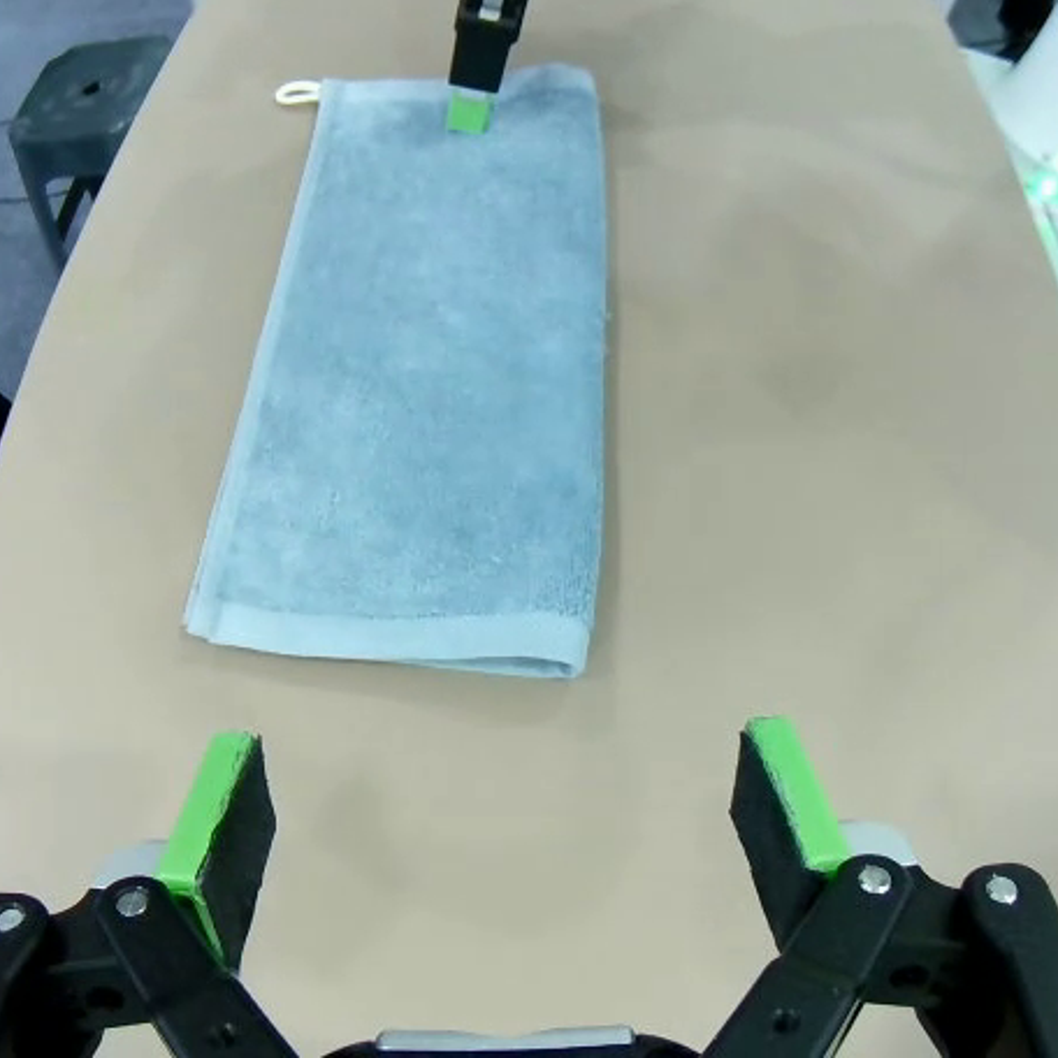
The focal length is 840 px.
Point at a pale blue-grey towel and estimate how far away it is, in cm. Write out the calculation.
Location: (435, 383)
Edges: (258, 345), (602, 375)
Size in pixels = √((602 - 258)² + (375 - 345)²) = 345 px
Actual size ≈ 16.6 cm
Distance = focal length · actual size / size in pixels = 840 · 16.6 / 345 = 40.4 cm
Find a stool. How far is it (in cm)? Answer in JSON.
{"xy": [110, 110], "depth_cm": 111.2}
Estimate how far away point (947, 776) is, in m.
0.32
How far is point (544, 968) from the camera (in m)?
0.29
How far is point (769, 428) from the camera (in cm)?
38.8
